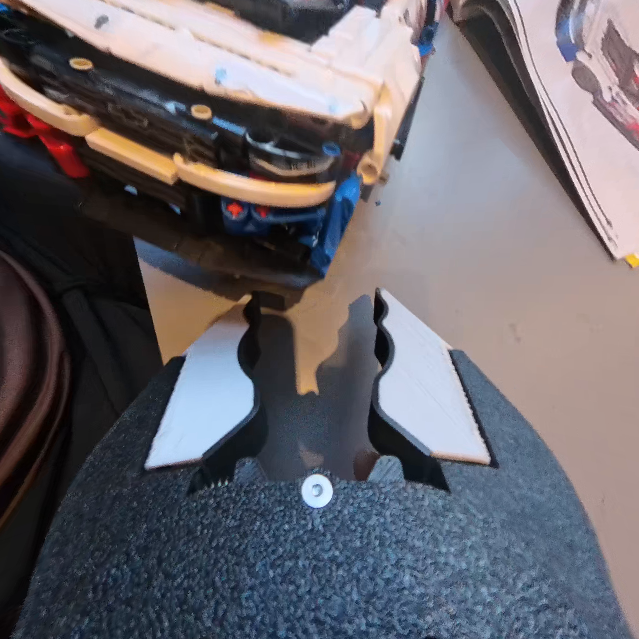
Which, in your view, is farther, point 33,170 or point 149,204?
point 33,170

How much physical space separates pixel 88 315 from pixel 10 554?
16.1cm

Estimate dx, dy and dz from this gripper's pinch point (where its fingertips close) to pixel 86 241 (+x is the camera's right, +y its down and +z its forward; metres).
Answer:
(-0.215, -0.058, 0.095)

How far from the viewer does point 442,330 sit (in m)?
0.17

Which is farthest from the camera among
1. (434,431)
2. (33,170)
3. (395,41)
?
(33,170)

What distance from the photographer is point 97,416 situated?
207mm

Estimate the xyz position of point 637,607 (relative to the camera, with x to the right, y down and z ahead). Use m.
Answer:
(0.169, 0.153, 0.143)

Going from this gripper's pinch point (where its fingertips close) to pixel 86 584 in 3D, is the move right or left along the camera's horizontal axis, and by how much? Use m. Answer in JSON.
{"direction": "left", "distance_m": 0.037}

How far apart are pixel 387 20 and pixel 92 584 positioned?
6.44 inches

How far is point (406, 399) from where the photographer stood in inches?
2.96

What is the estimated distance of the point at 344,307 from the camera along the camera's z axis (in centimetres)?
16.5

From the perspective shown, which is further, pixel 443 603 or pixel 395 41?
pixel 395 41

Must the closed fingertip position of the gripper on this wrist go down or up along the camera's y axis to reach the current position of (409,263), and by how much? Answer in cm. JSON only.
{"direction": "up", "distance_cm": 2.4}

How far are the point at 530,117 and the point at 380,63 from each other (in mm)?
238

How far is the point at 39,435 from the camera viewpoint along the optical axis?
0.19m

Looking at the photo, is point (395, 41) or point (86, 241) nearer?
point (395, 41)

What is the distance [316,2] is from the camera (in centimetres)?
7.8

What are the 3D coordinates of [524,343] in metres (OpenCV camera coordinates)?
(0.133, 0.015, 0.174)

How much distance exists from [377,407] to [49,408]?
246 millimetres

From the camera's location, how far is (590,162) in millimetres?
210

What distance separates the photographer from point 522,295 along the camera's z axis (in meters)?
0.18

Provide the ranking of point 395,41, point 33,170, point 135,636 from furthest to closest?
point 33,170 > point 395,41 > point 135,636

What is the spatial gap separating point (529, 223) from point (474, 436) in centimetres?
20.4

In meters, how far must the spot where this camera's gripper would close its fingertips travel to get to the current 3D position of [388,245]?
0.07

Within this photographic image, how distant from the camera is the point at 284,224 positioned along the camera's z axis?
0.09m

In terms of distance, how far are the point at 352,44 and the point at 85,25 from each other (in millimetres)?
68

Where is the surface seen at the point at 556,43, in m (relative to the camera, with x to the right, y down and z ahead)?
(0.190, -0.221, 0.215)
